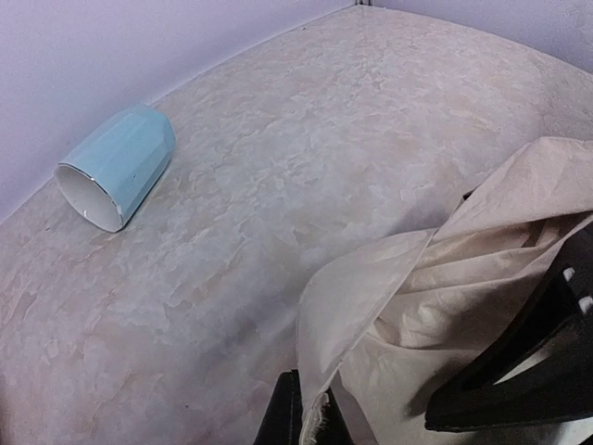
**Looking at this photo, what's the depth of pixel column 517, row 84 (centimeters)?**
33.4

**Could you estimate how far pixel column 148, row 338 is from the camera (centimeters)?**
20.3

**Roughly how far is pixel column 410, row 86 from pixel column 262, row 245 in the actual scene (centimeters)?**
26.3

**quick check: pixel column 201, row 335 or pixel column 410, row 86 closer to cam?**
pixel column 201, row 335

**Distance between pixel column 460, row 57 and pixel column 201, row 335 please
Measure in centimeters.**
47.2

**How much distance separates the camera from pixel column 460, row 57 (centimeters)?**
39.2

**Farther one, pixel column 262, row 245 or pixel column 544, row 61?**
pixel column 544, row 61

